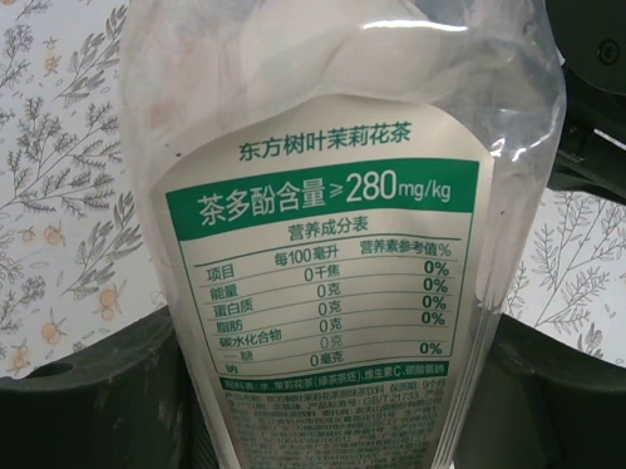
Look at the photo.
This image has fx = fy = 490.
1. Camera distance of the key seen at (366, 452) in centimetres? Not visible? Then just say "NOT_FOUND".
NOT_FOUND
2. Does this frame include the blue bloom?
no
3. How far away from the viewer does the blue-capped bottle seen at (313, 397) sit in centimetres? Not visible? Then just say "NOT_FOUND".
NOT_FOUND
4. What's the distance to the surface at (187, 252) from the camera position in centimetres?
8.3 cm
